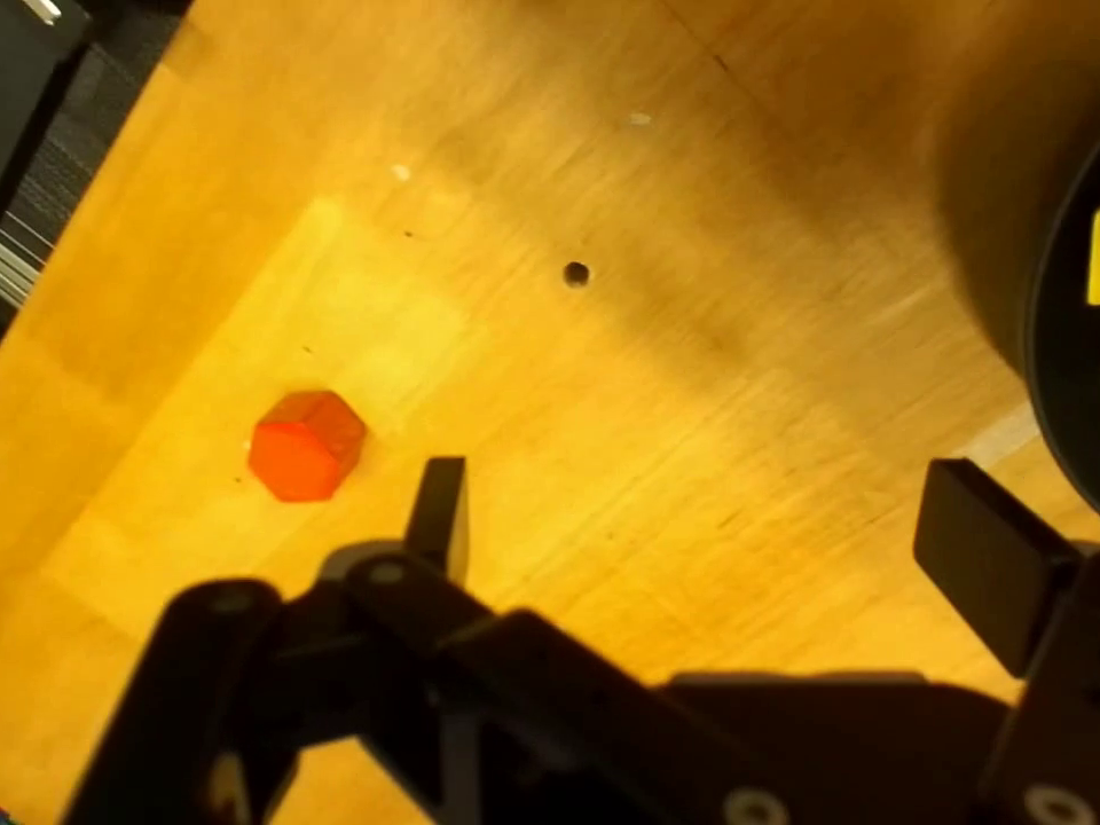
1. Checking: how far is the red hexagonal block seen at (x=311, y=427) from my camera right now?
31 centimeters
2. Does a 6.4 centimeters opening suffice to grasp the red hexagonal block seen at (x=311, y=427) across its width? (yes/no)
yes
